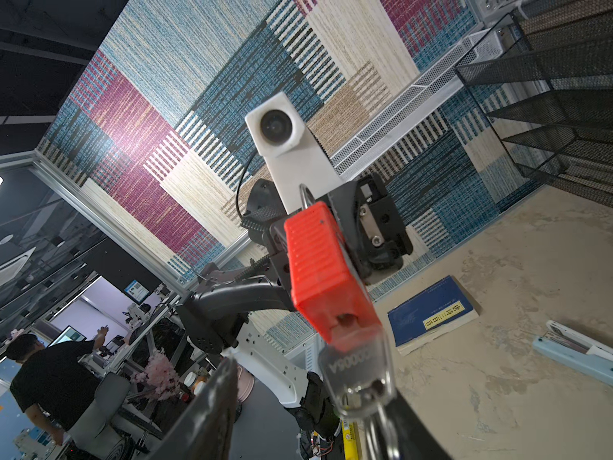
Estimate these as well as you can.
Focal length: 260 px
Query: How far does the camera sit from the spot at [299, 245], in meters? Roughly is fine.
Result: 0.10
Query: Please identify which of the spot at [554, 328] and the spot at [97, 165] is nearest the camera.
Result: spot at [554, 328]
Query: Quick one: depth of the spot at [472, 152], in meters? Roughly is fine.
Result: 0.69
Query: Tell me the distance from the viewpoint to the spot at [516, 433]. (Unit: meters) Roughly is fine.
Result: 0.40
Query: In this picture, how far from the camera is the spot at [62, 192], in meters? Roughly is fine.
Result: 0.69
